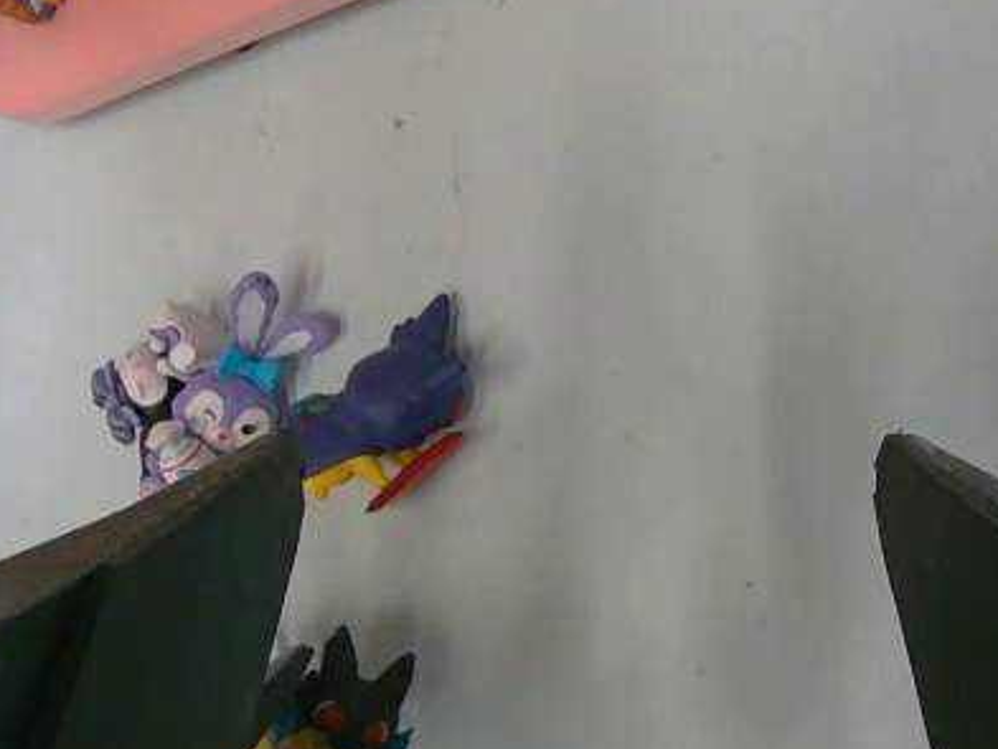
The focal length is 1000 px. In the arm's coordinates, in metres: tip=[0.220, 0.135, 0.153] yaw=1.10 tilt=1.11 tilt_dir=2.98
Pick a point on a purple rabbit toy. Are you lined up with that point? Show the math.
Purple rabbit toy: pixel (232, 404)
Where the gripper would land if lowered straight down: (858, 464)
Gap right in the image: about -0.212 m
Gap up in the image: about 0.022 m
Image right, in the arm's axes = (cos(yaw), sin(yaw)) = (cos(1.10), sin(1.10)) = (0.454, 0.891)
Image up, in the arm's axes = (-sin(yaw), cos(yaw)) = (-0.891, 0.454)
Move = gap right * image right + gap up * image up = -0.212 * (0.454, 0.891) + 0.022 * (-0.891, 0.454) = (-0.116, -0.179) m
New position = tip + move = (0.220, 0.135) + (-0.116, -0.179) = (0.104, -0.044) m
Length of the move = sqrt((-0.116)^2 + (-0.179)^2) = 0.213 m
Lined up (within 0.02 m)? 0.213 >= 0.02, so no
